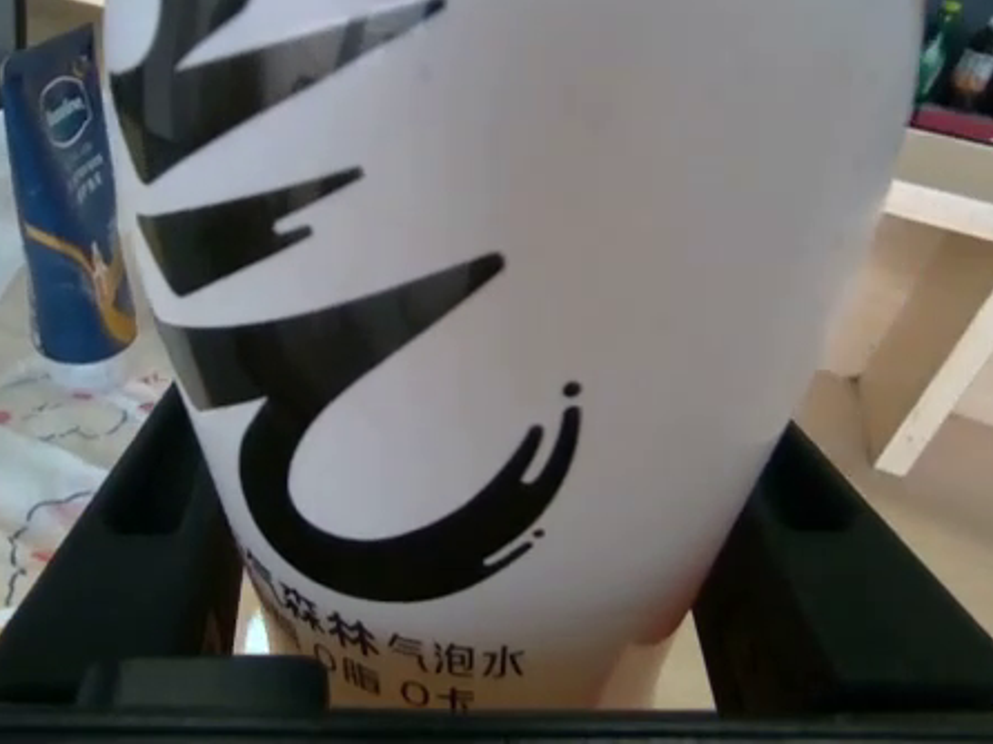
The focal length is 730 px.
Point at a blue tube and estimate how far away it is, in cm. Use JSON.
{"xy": [83, 308], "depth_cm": 39.3}
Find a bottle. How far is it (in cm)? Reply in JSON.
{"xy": [989, 43], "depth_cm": 145.0}
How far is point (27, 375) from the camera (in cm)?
43.6
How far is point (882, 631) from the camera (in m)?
0.067
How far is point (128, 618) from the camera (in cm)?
6.9
